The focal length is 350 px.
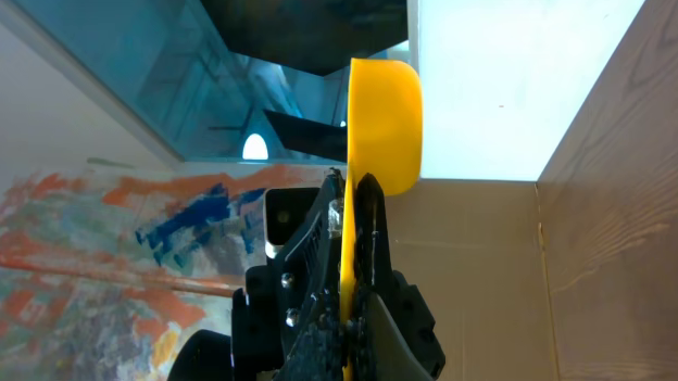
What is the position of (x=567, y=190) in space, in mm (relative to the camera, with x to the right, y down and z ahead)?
(542, 0, 832)

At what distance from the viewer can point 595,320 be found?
26.37 inches

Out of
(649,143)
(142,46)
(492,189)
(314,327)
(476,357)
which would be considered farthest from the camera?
(142,46)

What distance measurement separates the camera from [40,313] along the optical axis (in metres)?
1.188

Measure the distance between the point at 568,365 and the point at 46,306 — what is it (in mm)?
1574

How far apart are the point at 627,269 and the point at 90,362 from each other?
1.395m

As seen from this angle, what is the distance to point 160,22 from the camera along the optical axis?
4.659 feet

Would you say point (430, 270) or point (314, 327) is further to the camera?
point (430, 270)

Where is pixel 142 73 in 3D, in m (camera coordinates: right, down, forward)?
(-0.698, -0.418, 1.243)

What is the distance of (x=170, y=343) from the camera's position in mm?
1050

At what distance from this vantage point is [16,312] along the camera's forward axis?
1.208 metres

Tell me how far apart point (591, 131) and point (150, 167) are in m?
1.413

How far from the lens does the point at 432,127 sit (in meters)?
0.937

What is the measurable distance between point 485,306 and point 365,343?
0.984 metres

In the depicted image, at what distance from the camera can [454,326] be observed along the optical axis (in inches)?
36.38

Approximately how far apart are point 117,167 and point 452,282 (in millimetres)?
1345

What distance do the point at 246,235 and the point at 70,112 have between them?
67.3 cm

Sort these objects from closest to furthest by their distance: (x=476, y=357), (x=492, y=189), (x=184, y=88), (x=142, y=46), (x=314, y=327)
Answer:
(x=314, y=327) → (x=476, y=357) → (x=492, y=189) → (x=142, y=46) → (x=184, y=88)

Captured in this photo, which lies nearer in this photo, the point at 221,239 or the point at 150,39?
the point at 221,239

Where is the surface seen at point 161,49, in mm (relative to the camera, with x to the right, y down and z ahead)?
(-727, -578, 1429)

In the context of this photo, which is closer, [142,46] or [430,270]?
[430,270]

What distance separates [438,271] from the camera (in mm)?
1004

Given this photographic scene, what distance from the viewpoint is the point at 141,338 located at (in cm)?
107.9
